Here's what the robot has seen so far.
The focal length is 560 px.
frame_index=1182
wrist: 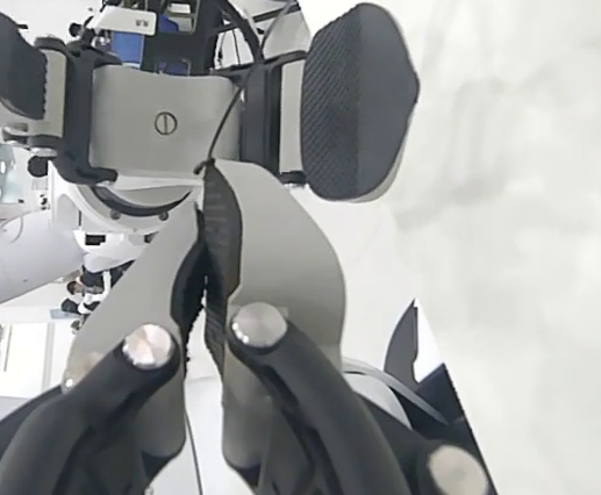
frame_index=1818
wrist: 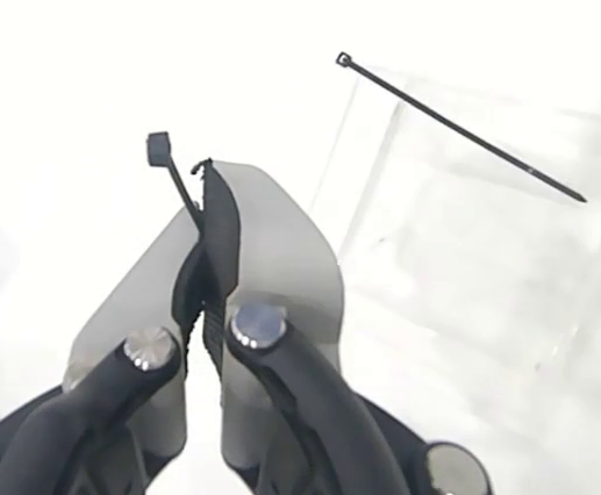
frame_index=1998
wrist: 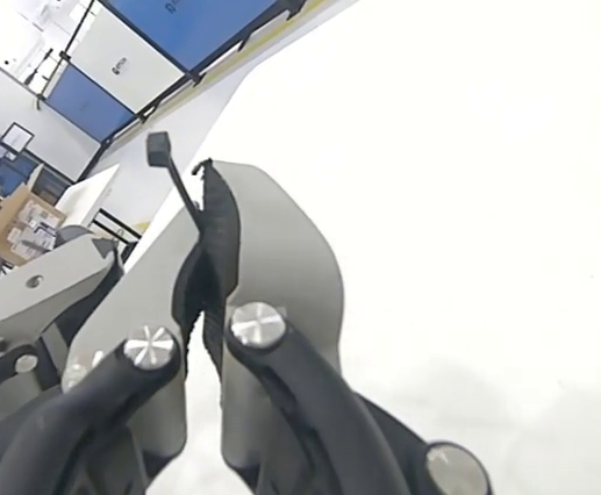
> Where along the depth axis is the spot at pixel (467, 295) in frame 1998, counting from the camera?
roughly 0.24 m
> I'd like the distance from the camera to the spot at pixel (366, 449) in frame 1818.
roughly 0.07 m
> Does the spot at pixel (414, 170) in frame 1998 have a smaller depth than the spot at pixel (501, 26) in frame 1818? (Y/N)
N
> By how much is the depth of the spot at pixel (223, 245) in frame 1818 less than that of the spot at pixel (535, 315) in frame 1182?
0.13 m
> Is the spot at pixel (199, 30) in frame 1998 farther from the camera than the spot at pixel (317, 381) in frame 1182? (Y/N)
Y
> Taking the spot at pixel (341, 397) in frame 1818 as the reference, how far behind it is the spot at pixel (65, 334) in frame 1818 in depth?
roughly 0.24 m
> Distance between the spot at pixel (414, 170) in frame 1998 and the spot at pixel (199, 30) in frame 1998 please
roughly 3.48 m
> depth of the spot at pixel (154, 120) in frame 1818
roughly 0.29 m
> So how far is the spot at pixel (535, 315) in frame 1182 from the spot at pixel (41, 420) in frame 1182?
roughly 0.20 m
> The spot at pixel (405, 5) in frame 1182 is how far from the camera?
roughly 0.31 m
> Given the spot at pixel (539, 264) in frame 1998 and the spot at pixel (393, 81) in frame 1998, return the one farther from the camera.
the spot at pixel (393, 81) in frame 1998
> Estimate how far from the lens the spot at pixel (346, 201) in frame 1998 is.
roughly 0.35 m
